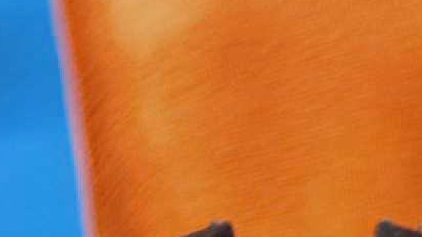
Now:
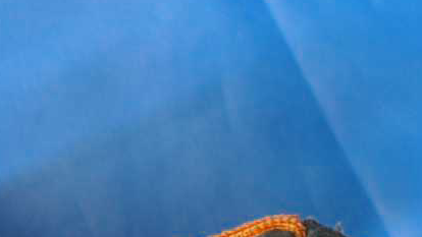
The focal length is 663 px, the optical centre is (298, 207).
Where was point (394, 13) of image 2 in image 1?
out of view
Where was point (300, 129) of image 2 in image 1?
out of view
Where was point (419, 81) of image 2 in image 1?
out of view
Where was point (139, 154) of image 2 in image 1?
out of view
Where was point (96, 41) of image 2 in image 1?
out of view
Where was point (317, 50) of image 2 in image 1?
out of view
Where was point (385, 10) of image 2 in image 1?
out of view
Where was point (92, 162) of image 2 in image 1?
out of view
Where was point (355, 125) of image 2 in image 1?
out of view
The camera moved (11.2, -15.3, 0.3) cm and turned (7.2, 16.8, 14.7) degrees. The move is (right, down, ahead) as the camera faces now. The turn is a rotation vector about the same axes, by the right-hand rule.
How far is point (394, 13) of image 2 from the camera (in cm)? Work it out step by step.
In image 1: out of view, so can't triangulate
Depth by eye ≈ 26.7 cm
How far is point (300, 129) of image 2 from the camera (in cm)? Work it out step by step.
In image 1: out of view, so can't triangulate
Depth by eye ≈ 25.8 cm
